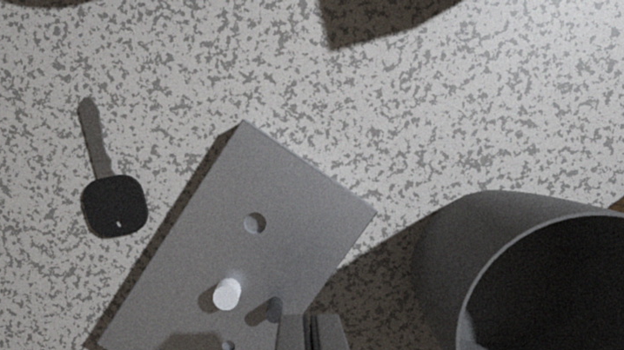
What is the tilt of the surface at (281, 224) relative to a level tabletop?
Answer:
About 0°.
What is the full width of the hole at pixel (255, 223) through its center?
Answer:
About 0.009 m.
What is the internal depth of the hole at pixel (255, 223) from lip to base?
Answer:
About 0.005 m.
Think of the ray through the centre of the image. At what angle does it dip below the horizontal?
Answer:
About 83°.
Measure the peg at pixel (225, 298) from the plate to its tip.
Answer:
About 0.009 m.
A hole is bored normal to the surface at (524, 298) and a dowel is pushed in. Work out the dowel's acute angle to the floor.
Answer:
About 90°.
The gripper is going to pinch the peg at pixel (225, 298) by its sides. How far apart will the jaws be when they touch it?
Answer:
About 0.010 m.
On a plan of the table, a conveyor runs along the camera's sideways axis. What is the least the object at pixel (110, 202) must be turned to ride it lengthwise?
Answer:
About 79°.
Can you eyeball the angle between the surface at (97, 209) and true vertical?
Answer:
About 90°.
